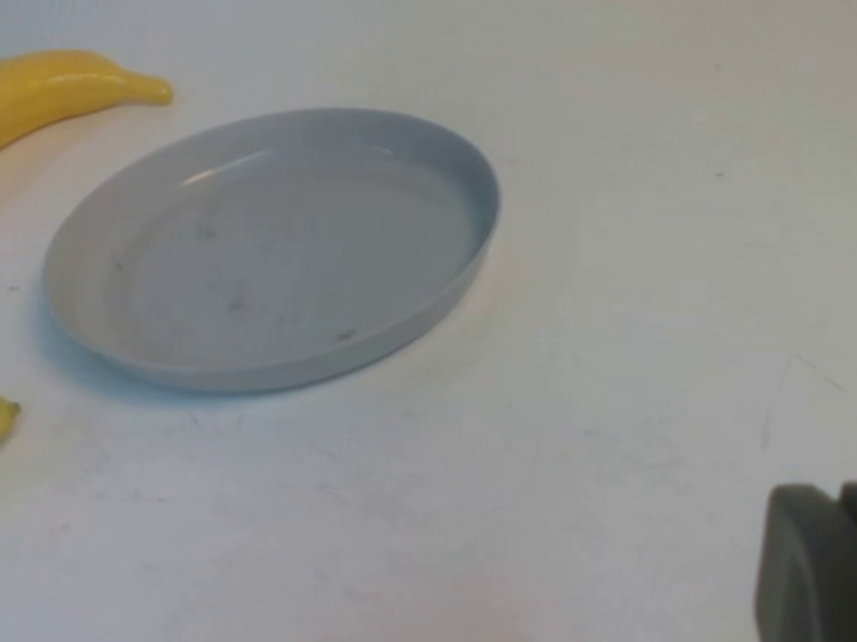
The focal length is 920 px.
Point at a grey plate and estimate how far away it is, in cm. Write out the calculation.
Location: (276, 245)
Edges: (51, 308), (499, 196)
Apparent size = √((499 - 51)² + (308 - 196)²) = 462 px
Physical size ≈ 18.2 cm
Depth = focal length · physical size / apparent size = 920 · 18.2 / 462 = 36.2 cm
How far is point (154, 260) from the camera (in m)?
0.40
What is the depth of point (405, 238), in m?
0.39
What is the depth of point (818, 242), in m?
0.37
